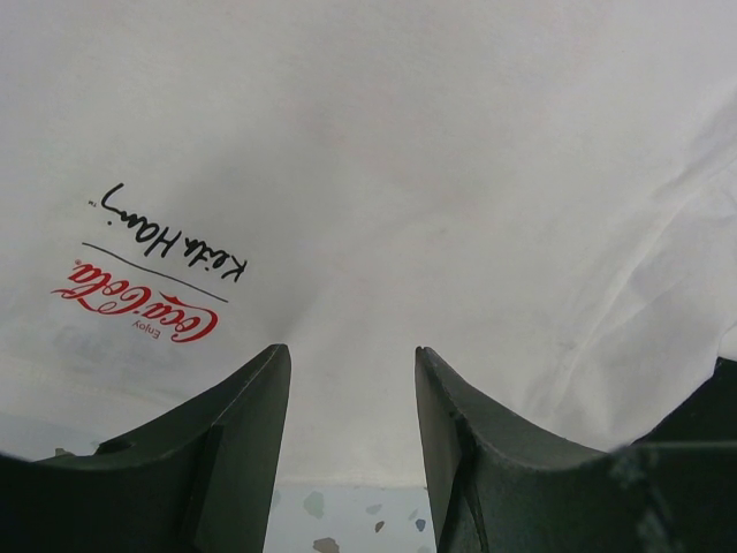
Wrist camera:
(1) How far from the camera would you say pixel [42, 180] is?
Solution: 16.8 centimetres.
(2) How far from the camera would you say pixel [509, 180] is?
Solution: 21.6 centimetres.
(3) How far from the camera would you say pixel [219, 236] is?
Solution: 19.1 centimetres.
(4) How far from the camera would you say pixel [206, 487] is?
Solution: 7.2 centimetres.
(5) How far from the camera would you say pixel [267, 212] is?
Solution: 19.3 centimetres.
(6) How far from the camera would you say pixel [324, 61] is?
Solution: 17.9 centimetres.
